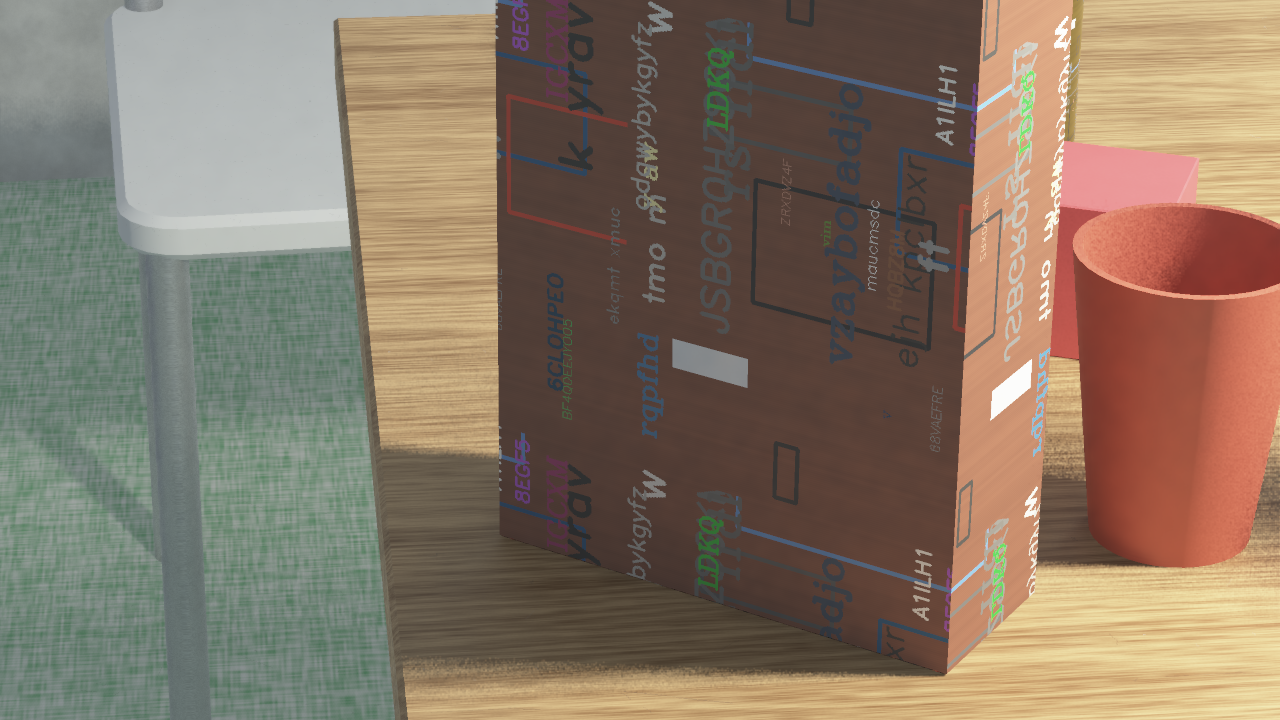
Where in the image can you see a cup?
(1177,377)

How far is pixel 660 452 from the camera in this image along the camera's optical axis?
1.09 meters

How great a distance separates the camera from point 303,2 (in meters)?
2.67

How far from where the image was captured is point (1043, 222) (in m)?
1.05

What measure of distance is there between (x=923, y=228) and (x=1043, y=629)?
0.15m

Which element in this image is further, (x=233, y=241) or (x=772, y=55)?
(x=233, y=241)

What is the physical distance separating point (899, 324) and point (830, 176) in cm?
4.7

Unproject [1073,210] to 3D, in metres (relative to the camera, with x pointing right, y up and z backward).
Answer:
(0.148, 0.051, -1.237)

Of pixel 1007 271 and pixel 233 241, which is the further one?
pixel 233 241

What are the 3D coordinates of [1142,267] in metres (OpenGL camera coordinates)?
(0.159, 0.029, -1.143)

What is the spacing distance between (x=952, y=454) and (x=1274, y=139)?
456mm

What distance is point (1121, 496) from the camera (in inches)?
44.18

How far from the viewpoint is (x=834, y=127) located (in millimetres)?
1016

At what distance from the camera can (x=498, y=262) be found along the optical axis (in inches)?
43.29

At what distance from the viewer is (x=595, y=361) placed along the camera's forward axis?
1094 millimetres

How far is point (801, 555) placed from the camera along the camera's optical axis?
3.540ft

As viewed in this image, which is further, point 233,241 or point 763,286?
point 233,241

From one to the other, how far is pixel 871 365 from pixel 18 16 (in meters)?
2.53
